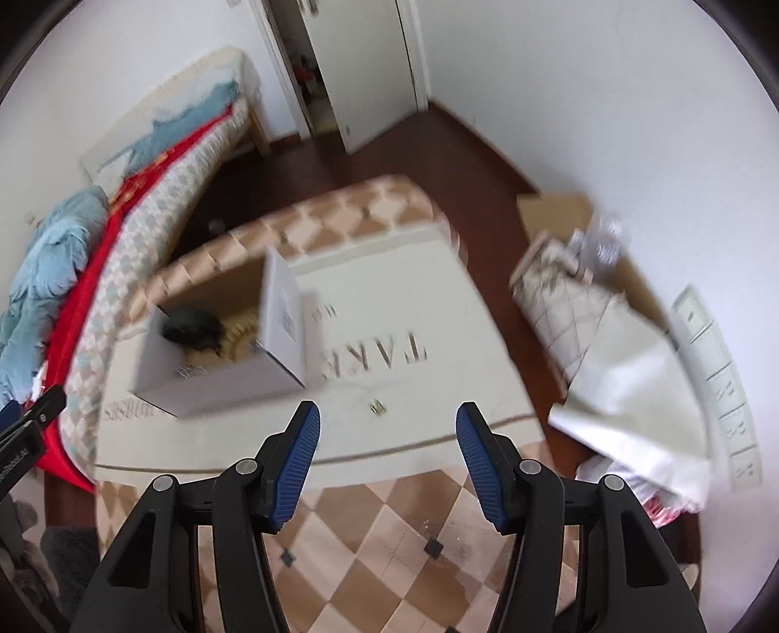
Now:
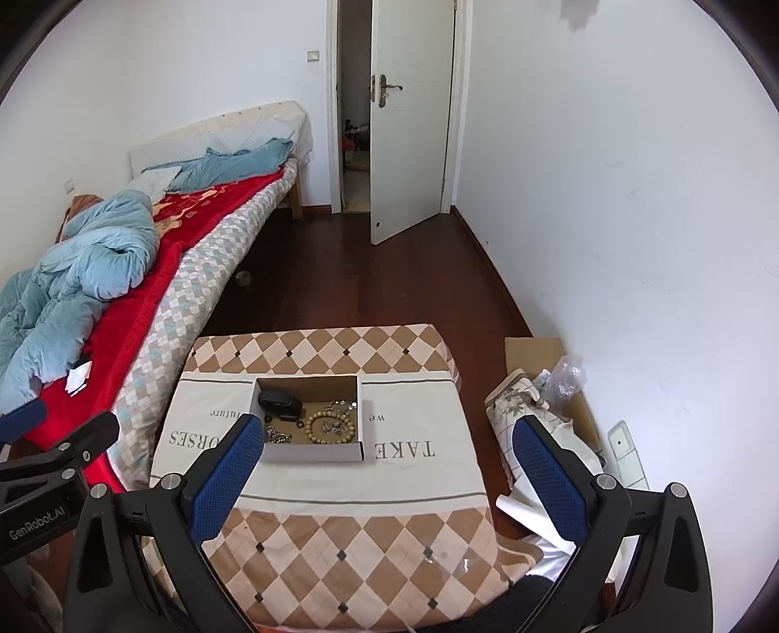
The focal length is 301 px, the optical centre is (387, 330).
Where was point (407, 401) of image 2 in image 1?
[372, 278]
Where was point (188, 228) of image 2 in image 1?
[137, 195]
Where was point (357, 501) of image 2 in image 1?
hidden
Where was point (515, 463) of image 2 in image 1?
[567, 357]
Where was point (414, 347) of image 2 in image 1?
[378, 207]
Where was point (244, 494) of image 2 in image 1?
[165, 470]
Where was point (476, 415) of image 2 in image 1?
[503, 306]
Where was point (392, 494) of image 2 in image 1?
[356, 443]
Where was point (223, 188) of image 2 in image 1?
[173, 149]
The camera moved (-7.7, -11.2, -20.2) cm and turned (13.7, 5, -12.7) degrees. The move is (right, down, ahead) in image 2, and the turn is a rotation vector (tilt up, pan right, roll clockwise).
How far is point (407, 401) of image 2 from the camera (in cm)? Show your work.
Match in image 1: (372, 278)
Lens distortion: small
Corrected for the turn = (372, 278) rotated by (-13.7, -5, 12.7) degrees = (350, 345)
Disparity in x = 350 - 407 = -57 px
Pixels from centre = 350 - 387 = -37 px
Depth = (focal length * move right - pixels from centre * move ahead) / disparity = (301 * (-7.7) - (-37) * (-20.2)) / (-57) = (-2317.7 - 747.4) / (-57) = -3065.1 / (-57) = 53.8 cm
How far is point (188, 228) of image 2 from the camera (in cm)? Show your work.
Match in image 1: (137, 195)
Lens distortion: too large to triangulate
Depth: about 100.7 cm
